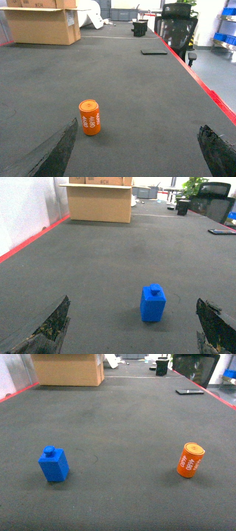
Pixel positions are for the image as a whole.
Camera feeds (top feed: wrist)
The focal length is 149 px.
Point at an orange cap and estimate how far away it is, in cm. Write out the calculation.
Location: (89, 117)
Edges: (87, 99), (94, 135)
Span in the image = sqrt((94 - 87)**2 + (135 - 99)**2) = 37 px
True span ~ 9.2 cm
Distance = focal length * true span / span in the image = 149 * 9.2 / 37 = 37.0 cm
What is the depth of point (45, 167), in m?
0.067
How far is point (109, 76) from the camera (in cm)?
68.6
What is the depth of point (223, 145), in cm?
7.8
